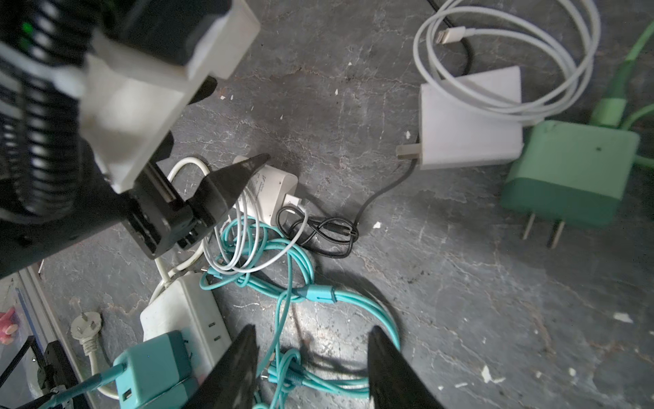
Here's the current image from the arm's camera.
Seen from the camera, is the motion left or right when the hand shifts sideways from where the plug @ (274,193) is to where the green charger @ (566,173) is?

right

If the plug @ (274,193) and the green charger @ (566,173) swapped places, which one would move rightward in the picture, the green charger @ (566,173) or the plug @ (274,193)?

the plug

